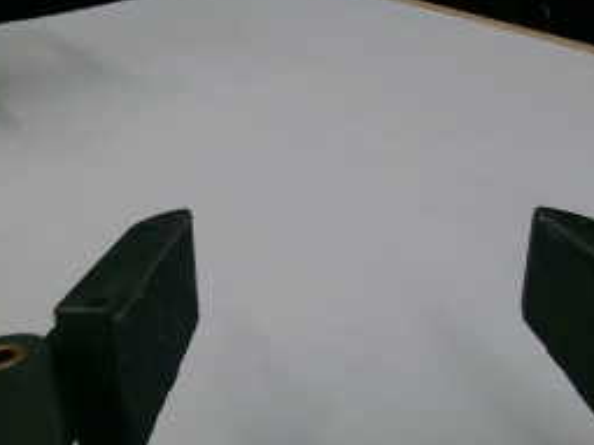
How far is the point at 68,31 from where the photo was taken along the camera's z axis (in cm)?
46.1

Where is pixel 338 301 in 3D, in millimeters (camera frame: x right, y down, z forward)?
(17, 31, 198)

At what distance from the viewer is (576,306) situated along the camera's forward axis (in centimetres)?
8.2

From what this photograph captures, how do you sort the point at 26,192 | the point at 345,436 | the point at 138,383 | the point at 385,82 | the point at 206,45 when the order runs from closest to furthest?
1. the point at 138,383
2. the point at 345,436
3. the point at 26,192
4. the point at 385,82
5. the point at 206,45

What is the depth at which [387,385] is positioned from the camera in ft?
0.55

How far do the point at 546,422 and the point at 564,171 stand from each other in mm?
151

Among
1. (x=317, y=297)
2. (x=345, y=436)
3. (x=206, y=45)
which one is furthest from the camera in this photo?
(x=206, y=45)

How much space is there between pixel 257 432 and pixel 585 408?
0.10m

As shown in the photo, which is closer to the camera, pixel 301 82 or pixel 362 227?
pixel 362 227

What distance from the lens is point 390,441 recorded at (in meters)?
0.15

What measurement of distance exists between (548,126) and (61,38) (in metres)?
0.40

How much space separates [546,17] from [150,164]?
6.191 ft

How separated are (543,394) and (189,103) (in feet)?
0.88

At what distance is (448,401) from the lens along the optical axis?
162mm

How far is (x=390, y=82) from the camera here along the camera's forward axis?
354 millimetres

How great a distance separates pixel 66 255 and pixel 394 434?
6.15 inches

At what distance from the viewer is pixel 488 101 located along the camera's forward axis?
12.83 inches

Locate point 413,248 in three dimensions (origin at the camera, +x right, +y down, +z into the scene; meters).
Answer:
(0.051, 0.011, 0.219)

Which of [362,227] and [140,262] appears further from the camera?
[362,227]

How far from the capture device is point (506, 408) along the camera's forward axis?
0.519 ft

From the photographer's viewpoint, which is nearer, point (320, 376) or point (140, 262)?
point (140, 262)

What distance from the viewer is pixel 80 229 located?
0.24m

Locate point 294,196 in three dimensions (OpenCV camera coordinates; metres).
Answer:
(-0.001, -0.013, 0.253)
